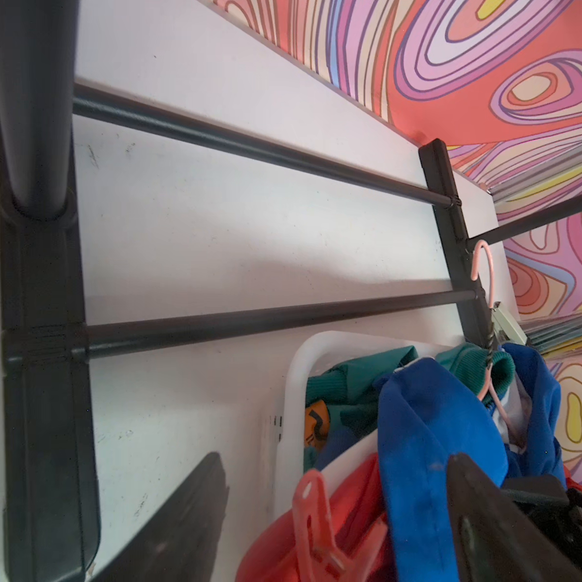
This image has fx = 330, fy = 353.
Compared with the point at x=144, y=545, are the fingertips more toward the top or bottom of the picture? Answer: Top
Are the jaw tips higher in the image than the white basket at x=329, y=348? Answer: No
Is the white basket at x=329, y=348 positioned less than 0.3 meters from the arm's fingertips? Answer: Yes
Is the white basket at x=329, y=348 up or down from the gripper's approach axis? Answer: Down
